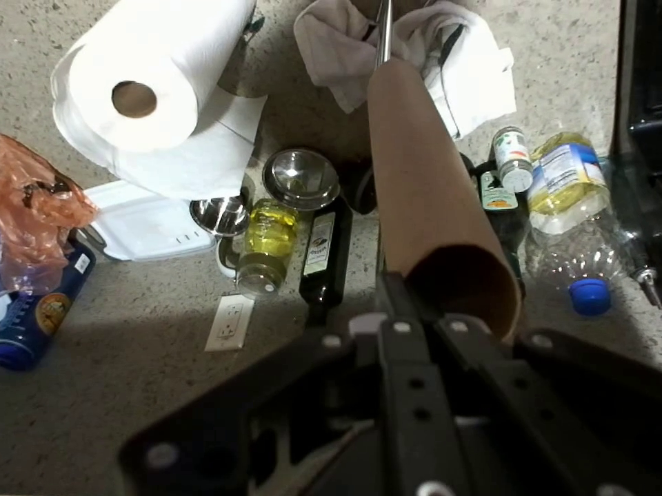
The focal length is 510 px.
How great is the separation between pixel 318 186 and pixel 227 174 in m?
0.285

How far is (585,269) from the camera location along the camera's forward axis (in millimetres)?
685

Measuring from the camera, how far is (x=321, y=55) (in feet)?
2.206

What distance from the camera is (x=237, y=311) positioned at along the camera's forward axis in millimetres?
848

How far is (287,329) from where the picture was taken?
0.786 meters

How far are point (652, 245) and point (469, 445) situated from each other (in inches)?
26.99

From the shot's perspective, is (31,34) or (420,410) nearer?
(420,410)

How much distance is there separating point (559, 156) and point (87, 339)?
85.1 centimetres

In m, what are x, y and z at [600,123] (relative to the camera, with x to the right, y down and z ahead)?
(0.383, -0.177, 0.741)

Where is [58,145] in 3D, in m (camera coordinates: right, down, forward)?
(-0.482, -0.182, 0.872)

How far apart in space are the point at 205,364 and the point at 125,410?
0.143 meters

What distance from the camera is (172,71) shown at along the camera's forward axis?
43.9 centimetres

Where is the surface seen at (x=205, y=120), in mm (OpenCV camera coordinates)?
(-171, -174, 684)

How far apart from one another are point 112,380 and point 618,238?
0.793 metres

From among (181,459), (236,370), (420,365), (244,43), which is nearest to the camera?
(181,459)

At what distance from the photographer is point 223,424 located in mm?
92

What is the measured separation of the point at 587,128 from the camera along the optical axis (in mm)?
748

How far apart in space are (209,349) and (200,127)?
1.169ft

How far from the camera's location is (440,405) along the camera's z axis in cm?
9.2

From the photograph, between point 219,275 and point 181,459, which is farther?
point 219,275

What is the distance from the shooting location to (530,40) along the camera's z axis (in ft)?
2.189

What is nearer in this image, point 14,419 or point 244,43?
point 244,43

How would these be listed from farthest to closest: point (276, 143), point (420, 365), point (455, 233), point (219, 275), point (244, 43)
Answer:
point (219, 275) > point (276, 143) > point (244, 43) > point (455, 233) > point (420, 365)
